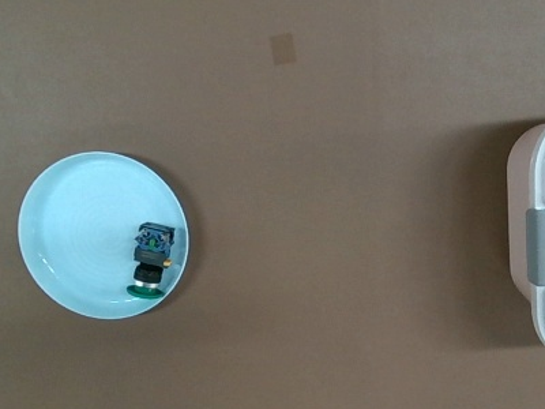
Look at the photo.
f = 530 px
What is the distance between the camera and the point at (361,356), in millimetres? 595 mm.
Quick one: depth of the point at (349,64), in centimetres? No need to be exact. 55 cm.
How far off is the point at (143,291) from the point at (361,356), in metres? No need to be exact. 0.26 m.
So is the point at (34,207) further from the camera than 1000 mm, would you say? No.
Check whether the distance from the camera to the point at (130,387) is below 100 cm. Yes.
